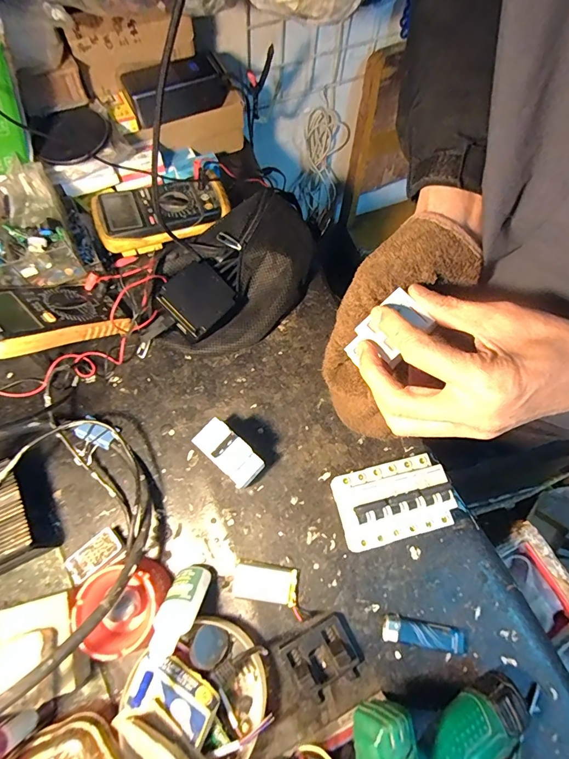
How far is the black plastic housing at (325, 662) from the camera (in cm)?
38.0
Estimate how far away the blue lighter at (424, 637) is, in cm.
39.4
